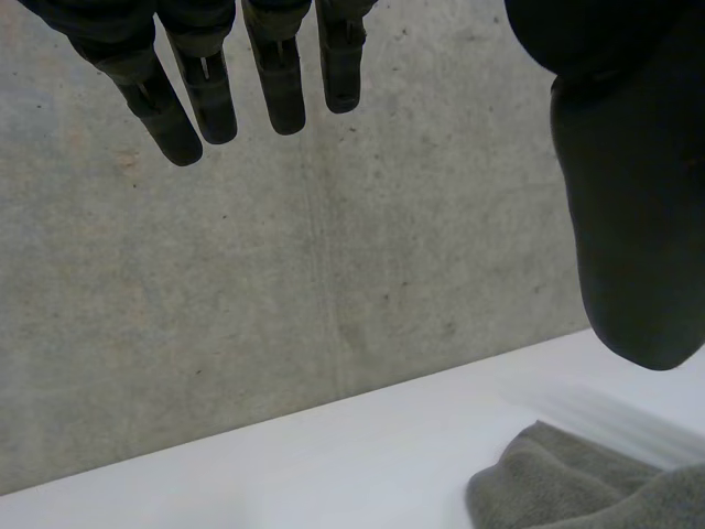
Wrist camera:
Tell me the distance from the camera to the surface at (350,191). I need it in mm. 685
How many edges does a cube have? Twelve edges
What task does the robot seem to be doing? Reaching for a cloth
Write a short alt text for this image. A black robotic hand hovers near a crumpled grey cloth lying on a white surface.
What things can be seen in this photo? A black robot hand, a grey cloth, a white surface and a speckled grey concrete-like surface.
